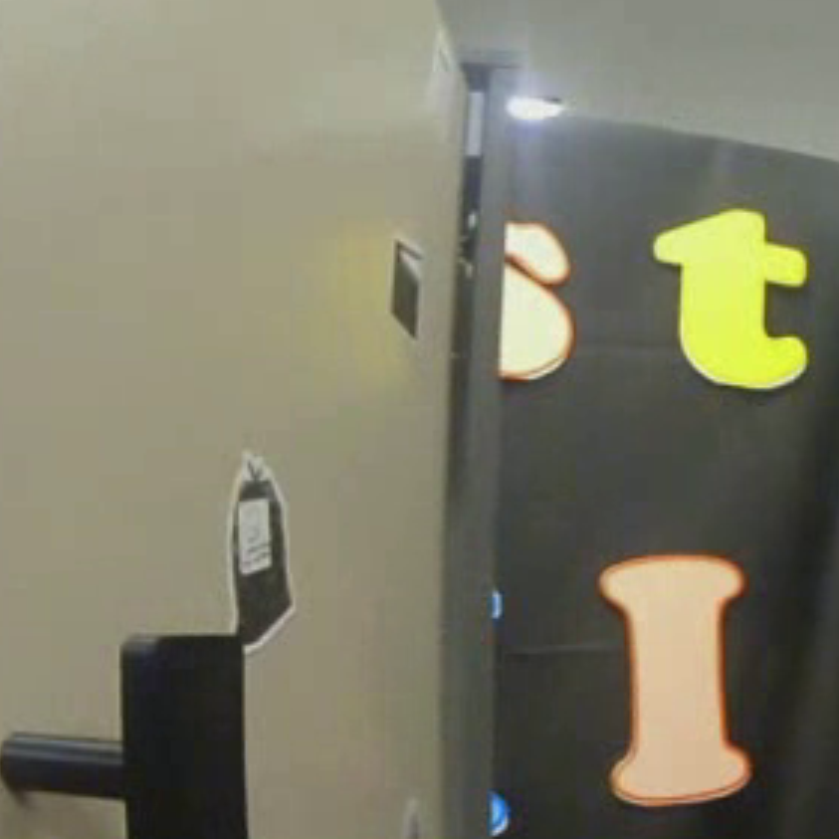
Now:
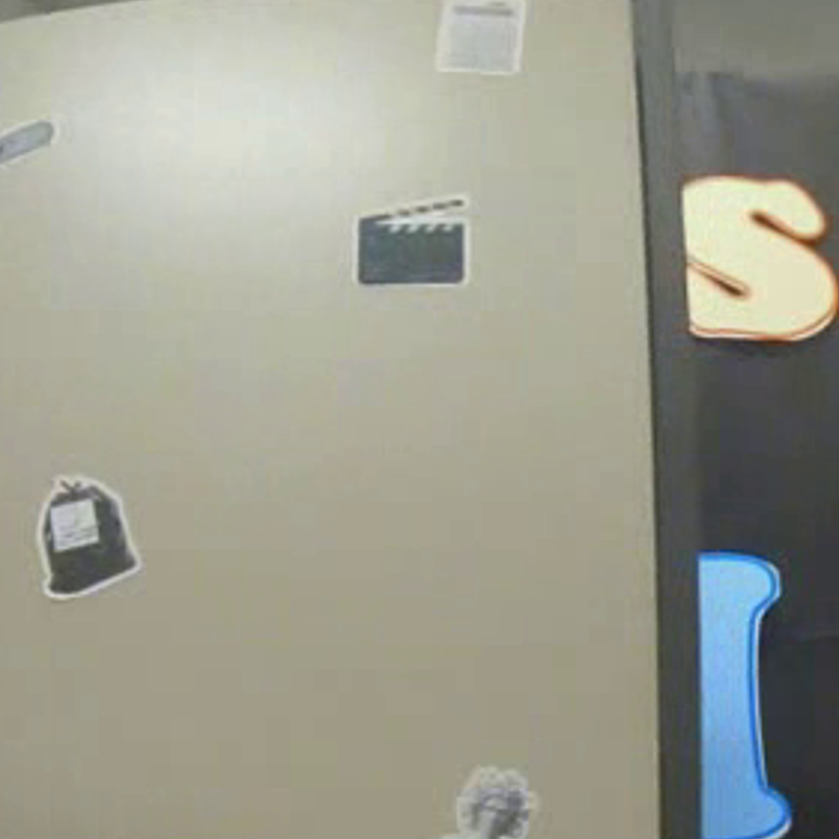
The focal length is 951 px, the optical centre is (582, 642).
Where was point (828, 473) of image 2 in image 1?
[547, 503]
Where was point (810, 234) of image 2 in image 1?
[553, 278]
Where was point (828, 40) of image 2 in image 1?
[597, 88]
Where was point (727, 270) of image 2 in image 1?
hidden
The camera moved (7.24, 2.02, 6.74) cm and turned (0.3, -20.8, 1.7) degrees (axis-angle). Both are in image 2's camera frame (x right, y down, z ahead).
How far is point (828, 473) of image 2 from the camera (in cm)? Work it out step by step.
In image 1: (547, 503)
Lens distortion: too large to triangulate
Depth by eye: about 87.6 cm
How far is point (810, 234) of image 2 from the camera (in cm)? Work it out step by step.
In image 1: (553, 278)
Lens distortion: too large to triangulate
Depth by eye: about 89.1 cm
